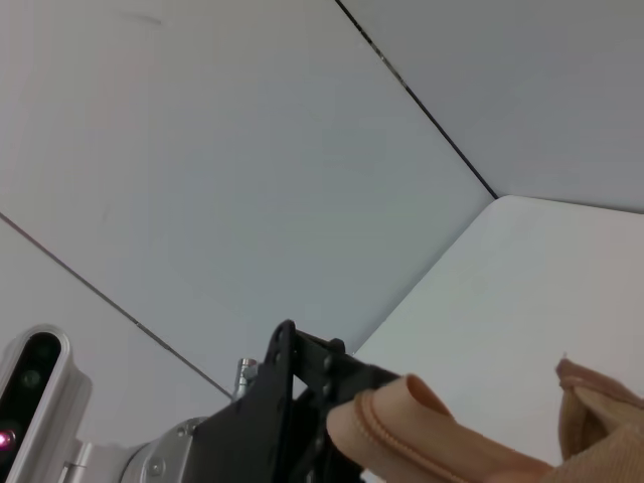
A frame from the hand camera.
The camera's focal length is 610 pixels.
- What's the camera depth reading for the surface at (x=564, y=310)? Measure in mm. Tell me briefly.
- The surface at (x=564, y=310) sits 548 mm from the camera.
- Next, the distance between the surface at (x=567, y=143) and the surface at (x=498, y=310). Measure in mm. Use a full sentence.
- The surface at (x=498, y=310) lies at a distance from the surface at (x=567, y=143) of about 173 mm.
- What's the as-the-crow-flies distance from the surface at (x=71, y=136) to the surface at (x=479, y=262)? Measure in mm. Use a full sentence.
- Measured point to point, the surface at (x=71, y=136) and the surface at (x=479, y=262) are 450 mm apart.
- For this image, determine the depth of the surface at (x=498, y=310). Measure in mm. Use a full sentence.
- In this image, the depth of the surface at (x=498, y=310) is roughly 612 mm.
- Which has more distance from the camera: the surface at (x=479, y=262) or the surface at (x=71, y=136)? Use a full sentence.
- Given the surface at (x=71, y=136) and the surface at (x=479, y=262), the farther one from the lens is the surface at (x=479, y=262).
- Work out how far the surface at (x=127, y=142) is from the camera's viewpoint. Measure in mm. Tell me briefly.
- The surface at (x=127, y=142) sits 618 mm from the camera.
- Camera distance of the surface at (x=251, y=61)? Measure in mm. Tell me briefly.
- The depth of the surface at (x=251, y=61) is 647 mm.
